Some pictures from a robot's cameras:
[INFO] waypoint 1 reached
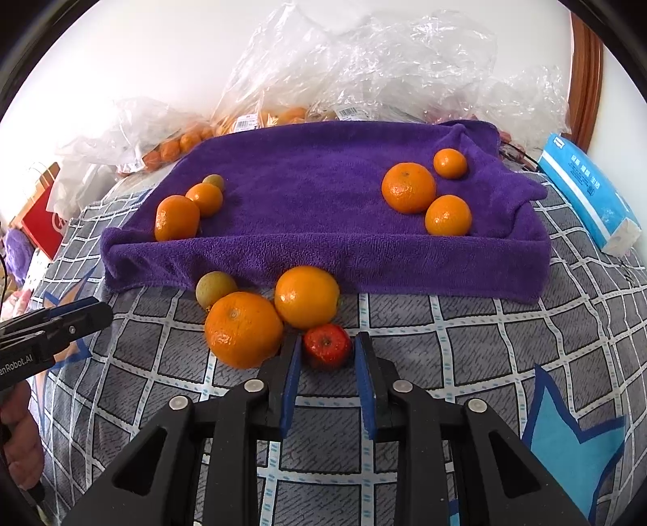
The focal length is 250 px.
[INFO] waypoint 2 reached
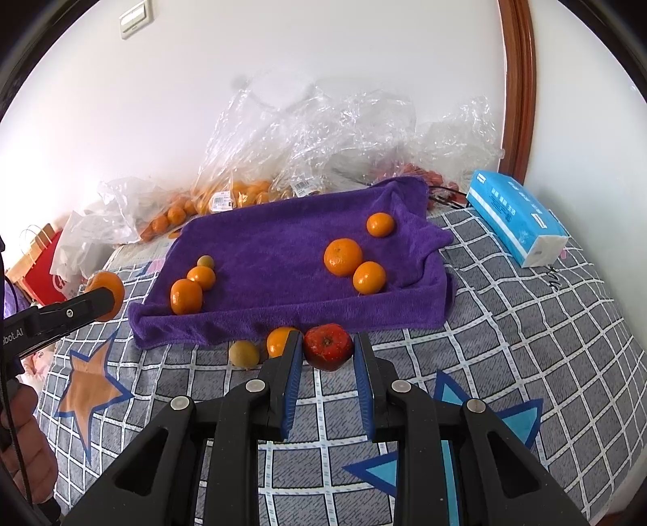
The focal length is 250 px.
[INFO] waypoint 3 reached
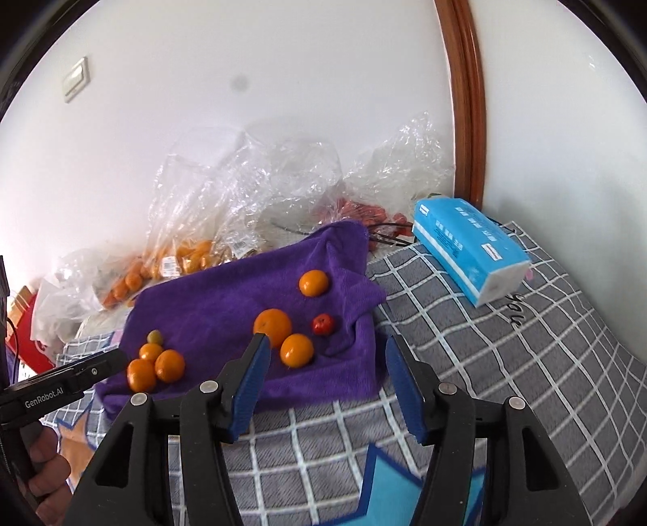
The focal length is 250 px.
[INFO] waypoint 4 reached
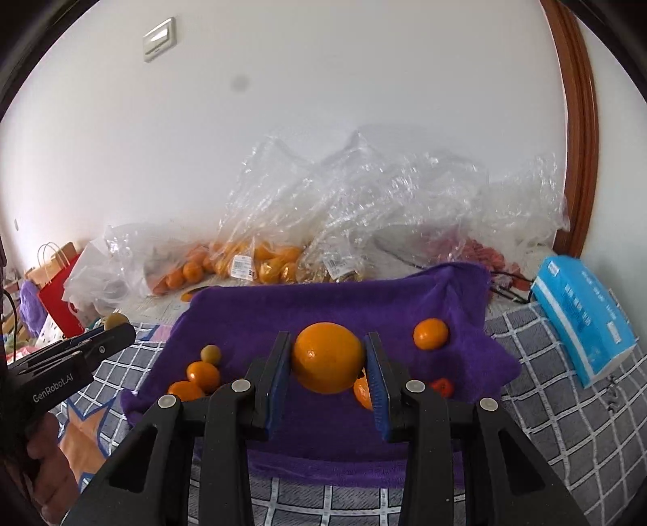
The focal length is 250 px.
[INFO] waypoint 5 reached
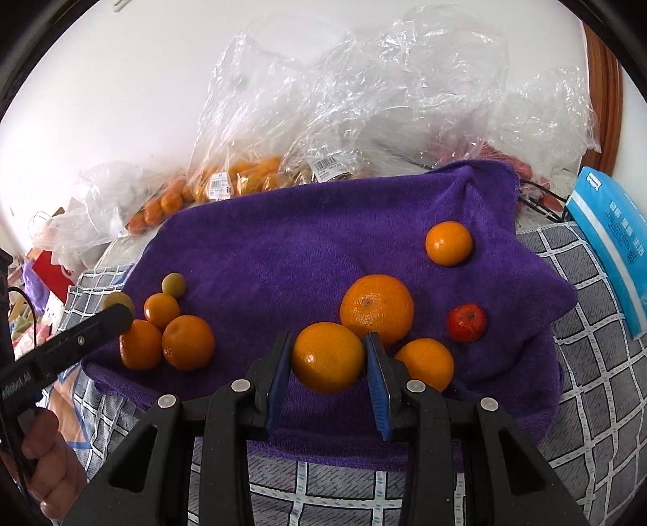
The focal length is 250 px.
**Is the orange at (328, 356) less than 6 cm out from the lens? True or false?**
false

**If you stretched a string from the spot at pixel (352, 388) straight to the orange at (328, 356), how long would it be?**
~4.2 cm

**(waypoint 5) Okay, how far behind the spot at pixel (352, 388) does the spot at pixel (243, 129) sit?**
~14.7 cm

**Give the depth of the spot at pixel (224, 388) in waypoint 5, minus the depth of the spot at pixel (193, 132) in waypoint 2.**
-33.6 cm

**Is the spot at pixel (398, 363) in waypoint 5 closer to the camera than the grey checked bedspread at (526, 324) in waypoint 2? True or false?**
true

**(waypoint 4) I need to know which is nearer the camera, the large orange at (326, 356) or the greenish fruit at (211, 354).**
the large orange

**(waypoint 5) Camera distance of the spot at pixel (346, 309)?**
~13.5 cm

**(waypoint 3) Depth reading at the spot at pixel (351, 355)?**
~21.8 cm

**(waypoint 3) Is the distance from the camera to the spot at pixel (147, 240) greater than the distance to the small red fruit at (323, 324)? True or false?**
true

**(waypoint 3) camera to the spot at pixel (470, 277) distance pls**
~24.2 cm

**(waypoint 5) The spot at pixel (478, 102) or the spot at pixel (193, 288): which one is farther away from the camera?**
the spot at pixel (193, 288)

